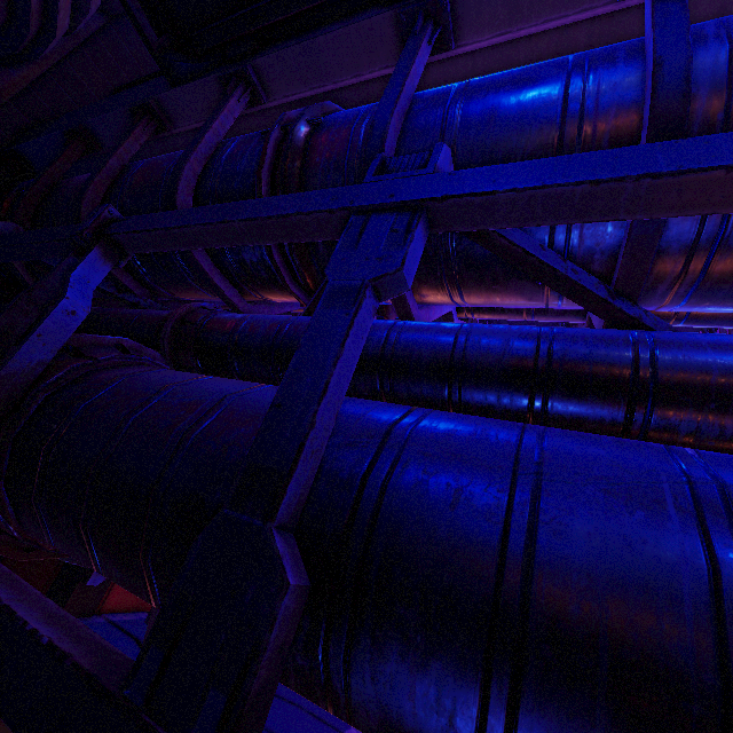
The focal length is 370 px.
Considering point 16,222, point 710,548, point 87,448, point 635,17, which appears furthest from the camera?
point 16,222

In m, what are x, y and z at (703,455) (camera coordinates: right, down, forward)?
(1.18, 0.31, 1.29)

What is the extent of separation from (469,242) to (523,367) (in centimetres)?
94

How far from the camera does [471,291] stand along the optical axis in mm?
2873

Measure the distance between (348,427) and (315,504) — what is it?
0.36 metres

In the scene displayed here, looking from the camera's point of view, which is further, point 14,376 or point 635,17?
point 635,17

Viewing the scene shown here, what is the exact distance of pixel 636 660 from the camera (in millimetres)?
880

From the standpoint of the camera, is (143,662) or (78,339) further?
(78,339)

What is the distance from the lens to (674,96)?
1678mm

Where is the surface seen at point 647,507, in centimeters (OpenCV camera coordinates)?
(82, 41, 107)

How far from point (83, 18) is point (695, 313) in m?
9.04

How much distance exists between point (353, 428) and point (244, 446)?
1.61 ft

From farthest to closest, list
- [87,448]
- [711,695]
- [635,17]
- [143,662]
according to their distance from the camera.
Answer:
[635,17]
[87,448]
[143,662]
[711,695]

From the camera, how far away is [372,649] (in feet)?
3.73

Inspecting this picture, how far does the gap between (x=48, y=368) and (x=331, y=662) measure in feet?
8.72

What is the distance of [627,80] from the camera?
1992mm

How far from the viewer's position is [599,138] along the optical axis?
202 cm

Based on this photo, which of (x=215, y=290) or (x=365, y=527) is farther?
(x=215, y=290)

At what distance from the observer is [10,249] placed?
3523 millimetres

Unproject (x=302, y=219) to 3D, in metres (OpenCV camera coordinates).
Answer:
(-0.35, -0.80, 2.00)

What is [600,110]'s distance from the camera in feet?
6.63

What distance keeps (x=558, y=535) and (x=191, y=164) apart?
3.85 meters

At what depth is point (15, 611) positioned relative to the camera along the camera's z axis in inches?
49.0
